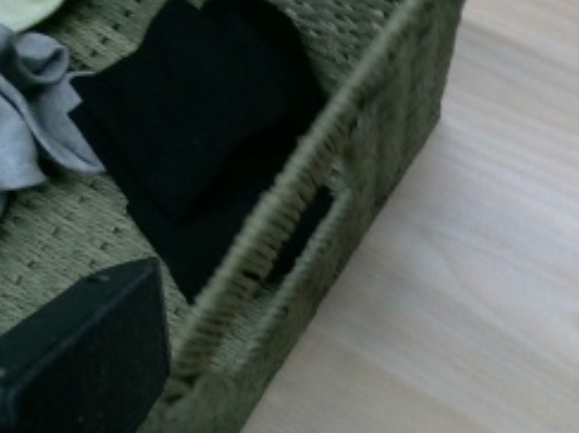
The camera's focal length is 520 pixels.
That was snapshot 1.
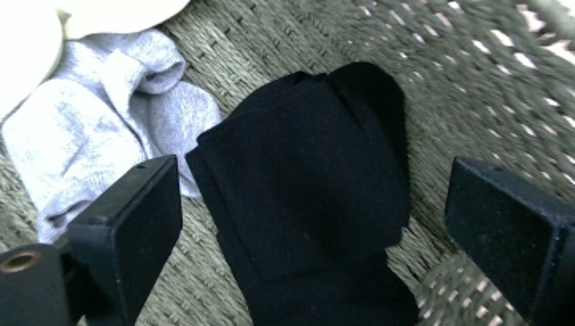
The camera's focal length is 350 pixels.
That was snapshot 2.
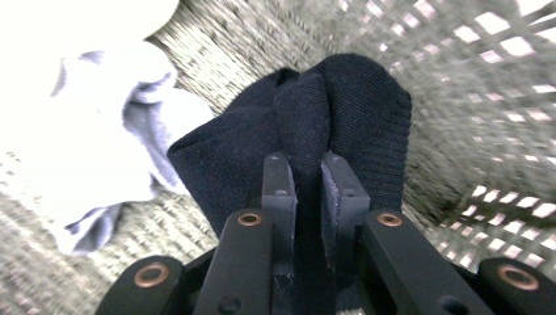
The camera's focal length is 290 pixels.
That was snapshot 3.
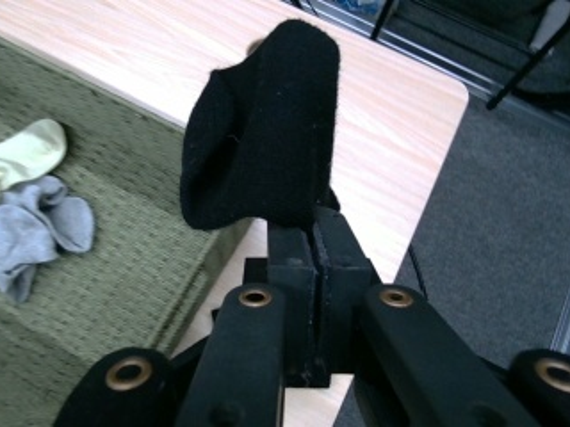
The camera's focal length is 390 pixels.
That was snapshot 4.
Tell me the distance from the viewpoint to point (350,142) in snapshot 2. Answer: About 6.7 inches.
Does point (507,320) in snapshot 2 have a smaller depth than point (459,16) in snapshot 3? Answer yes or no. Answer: No.
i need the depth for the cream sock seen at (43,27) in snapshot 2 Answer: About 7.0 inches.
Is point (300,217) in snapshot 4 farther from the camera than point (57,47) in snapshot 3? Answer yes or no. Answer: No.
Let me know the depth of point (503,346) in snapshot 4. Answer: About 39.7 inches.
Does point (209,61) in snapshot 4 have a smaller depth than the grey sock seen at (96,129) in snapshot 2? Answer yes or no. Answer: No.
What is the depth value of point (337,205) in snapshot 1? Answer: About 7.5 inches.
